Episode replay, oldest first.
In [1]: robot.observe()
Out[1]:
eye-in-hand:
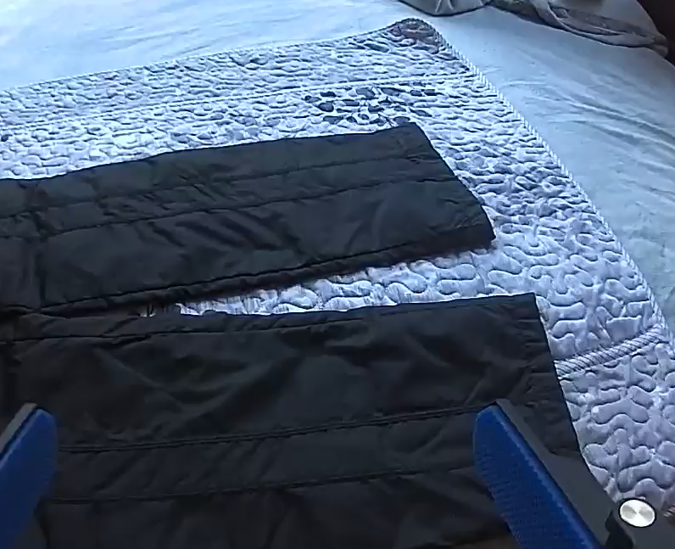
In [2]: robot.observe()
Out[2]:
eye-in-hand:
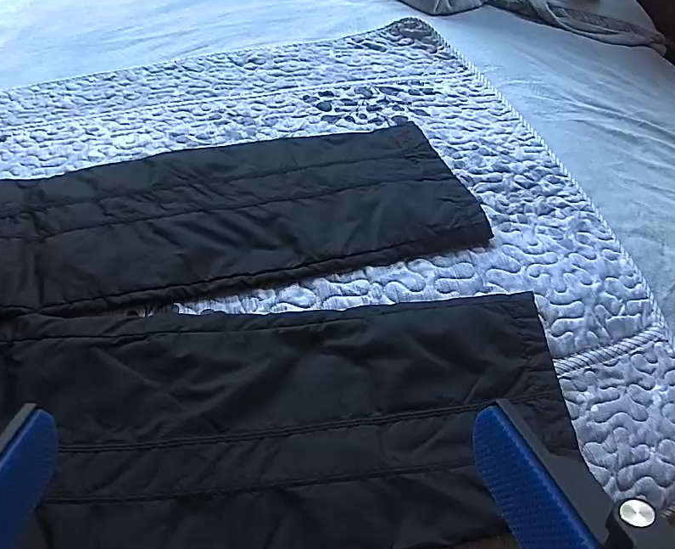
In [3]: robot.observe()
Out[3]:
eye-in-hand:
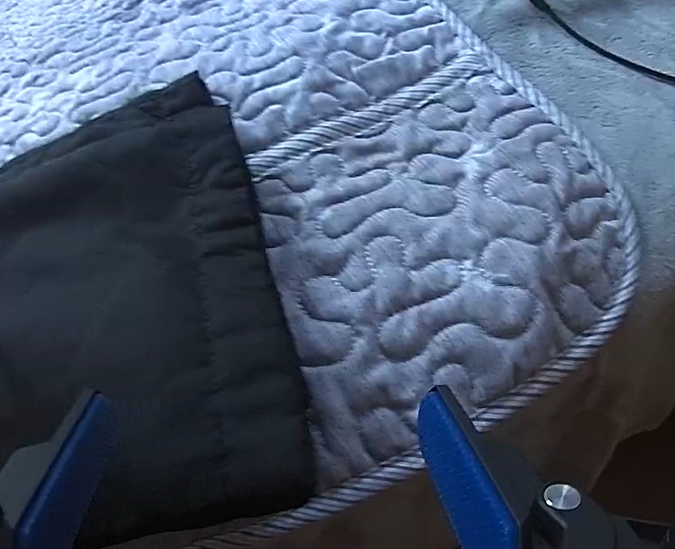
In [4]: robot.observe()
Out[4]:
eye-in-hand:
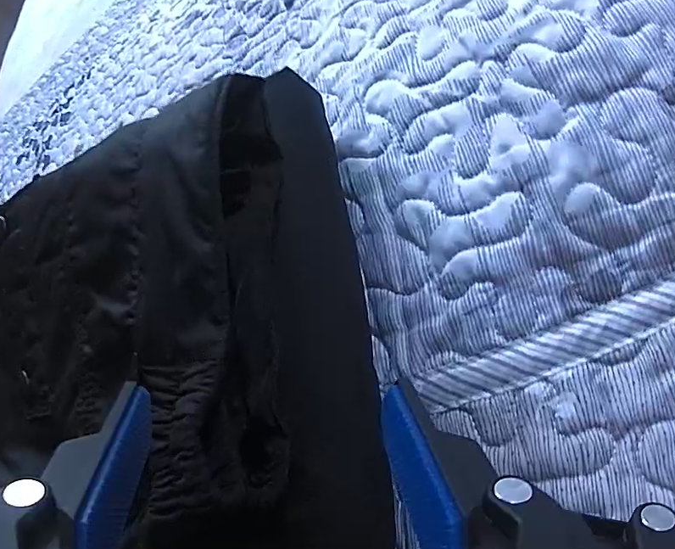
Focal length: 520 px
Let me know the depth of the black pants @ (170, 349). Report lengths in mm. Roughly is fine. 154 millimeters
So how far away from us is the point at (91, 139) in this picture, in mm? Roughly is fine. 477 millimeters
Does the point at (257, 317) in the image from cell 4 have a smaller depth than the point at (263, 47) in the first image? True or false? True
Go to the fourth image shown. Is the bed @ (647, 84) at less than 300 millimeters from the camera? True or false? True
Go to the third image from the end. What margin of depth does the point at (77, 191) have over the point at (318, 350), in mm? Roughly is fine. 105 millimeters
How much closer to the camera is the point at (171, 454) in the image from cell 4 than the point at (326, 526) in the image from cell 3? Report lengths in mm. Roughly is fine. 60 millimeters
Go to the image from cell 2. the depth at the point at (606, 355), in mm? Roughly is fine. 444 millimeters
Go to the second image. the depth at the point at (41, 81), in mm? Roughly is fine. 727 millimeters
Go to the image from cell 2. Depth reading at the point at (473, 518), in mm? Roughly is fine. 334 millimeters
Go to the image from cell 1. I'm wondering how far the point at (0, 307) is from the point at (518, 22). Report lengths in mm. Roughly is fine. 1066 millimeters
